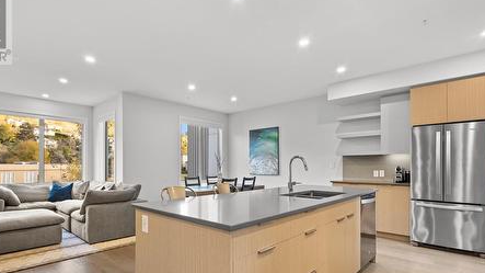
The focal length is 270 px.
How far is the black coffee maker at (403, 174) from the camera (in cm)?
453.9
